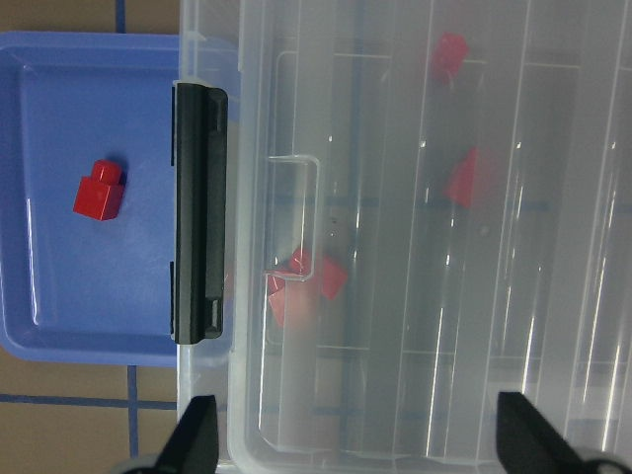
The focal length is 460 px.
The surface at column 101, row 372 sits 509 millimetres from the camera.
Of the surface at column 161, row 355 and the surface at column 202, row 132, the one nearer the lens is the surface at column 202, row 132.
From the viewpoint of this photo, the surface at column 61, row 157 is 476 millimetres away.
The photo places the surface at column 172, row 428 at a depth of 518 millimetres.
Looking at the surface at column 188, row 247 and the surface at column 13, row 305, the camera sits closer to the surface at column 188, row 247.
